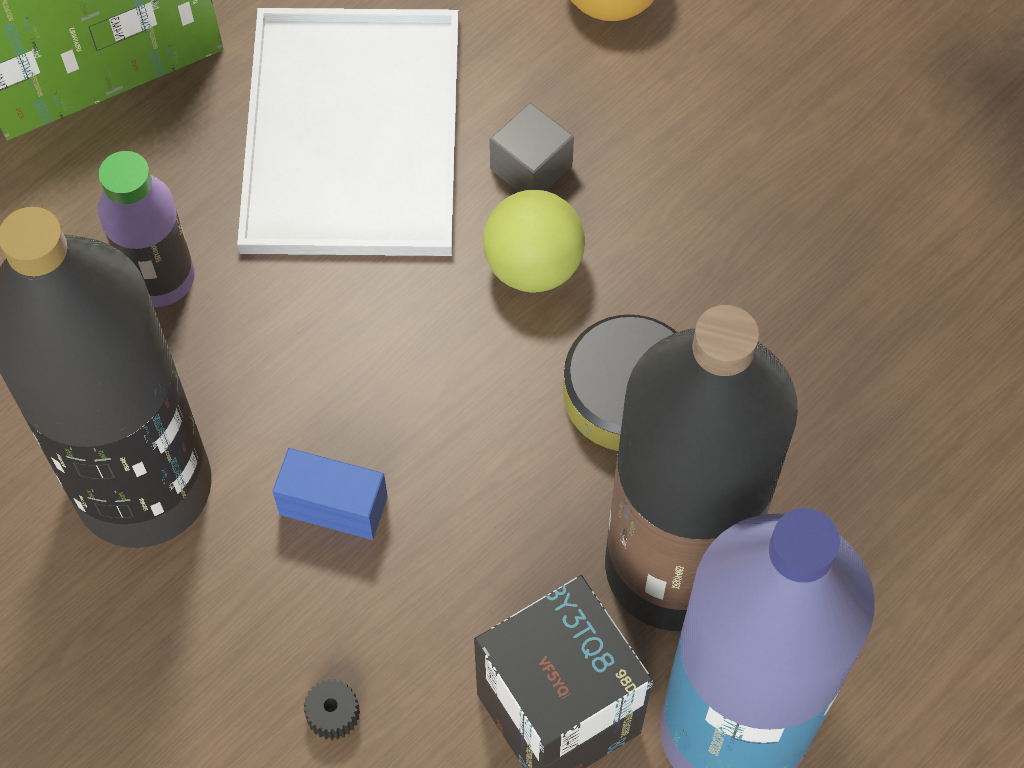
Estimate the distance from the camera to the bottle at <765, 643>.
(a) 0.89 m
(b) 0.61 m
a

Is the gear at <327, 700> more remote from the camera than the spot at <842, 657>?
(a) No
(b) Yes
b

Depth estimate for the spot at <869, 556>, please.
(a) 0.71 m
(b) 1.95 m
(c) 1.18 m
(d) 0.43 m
c

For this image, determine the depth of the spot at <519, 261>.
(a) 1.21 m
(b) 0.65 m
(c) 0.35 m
a

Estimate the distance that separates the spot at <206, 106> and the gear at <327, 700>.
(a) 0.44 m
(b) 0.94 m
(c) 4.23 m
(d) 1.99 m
a

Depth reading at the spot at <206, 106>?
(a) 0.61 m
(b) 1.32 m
b

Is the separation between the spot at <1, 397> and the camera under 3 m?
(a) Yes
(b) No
a

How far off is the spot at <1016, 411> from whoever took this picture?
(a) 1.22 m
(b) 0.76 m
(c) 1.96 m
a

